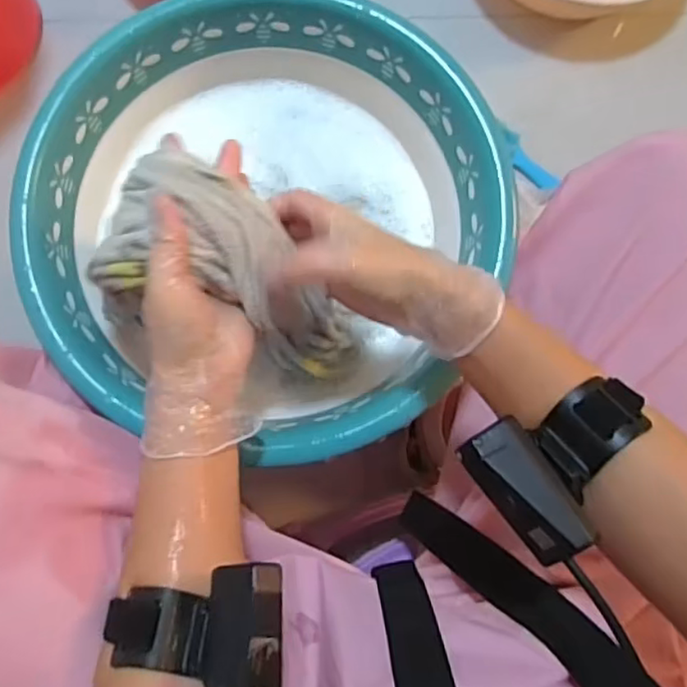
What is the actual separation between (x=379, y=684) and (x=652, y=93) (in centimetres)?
74.8

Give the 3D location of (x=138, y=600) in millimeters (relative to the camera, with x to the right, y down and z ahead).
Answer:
(-105, 129, 333)

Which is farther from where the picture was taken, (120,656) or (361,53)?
(361,53)

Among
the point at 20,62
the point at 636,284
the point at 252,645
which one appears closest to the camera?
the point at 252,645

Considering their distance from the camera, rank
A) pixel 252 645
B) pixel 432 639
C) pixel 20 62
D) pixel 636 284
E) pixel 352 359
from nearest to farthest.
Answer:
pixel 252 645 < pixel 432 639 < pixel 636 284 < pixel 352 359 < pixel 20 62

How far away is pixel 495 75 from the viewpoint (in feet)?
2.980

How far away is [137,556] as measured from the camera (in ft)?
1.154

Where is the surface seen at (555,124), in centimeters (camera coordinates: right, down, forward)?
(30.2, -31.6, 89.5)

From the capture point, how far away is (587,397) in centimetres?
34.1

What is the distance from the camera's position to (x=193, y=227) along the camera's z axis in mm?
361

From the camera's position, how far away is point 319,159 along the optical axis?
553 mm

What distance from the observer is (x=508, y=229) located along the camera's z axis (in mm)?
472

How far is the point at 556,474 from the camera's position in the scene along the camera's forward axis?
33.3cm

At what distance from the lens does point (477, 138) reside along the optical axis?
1.570 feet

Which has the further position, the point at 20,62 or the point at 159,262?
the point at 20,62

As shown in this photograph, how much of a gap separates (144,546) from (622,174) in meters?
0.422

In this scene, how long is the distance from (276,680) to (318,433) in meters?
0.169

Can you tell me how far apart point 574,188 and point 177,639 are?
0.419m

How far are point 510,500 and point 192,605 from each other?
0.168m

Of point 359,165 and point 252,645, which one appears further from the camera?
point 359,165

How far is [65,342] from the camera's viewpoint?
1.450 feet

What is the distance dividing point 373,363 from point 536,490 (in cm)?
22.7

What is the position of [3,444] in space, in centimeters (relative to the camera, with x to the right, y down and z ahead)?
(-18.3, 5.4, 33.6)
